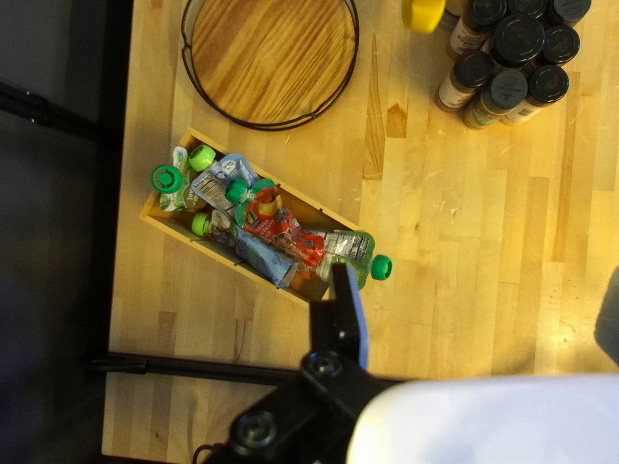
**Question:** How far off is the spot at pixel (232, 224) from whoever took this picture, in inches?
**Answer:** The camera is 23.0 inches from the spot at pixel (232, 224).

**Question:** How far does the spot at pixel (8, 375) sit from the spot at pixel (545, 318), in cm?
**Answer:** Looks like 77.8 centimetres.

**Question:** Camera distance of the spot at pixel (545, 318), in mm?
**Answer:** That's 628 millimetres.

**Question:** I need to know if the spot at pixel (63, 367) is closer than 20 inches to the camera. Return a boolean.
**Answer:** False

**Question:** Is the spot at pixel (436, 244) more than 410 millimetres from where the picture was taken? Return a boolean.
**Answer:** True

